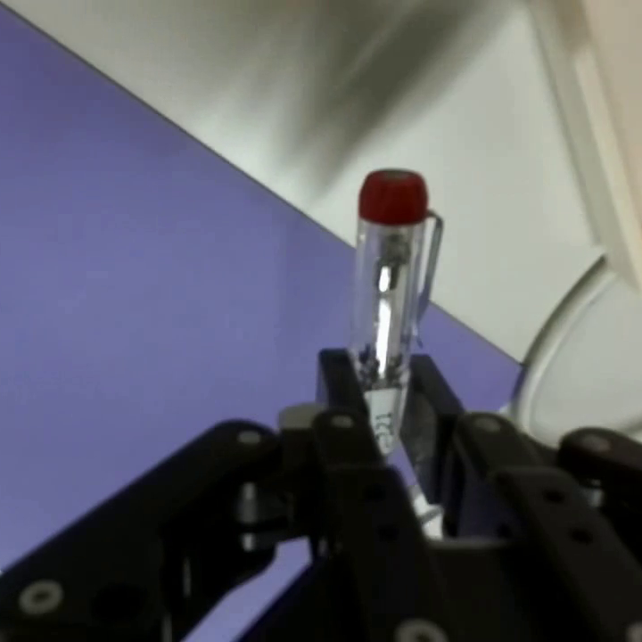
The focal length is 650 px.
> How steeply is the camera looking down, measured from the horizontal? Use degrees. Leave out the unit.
57
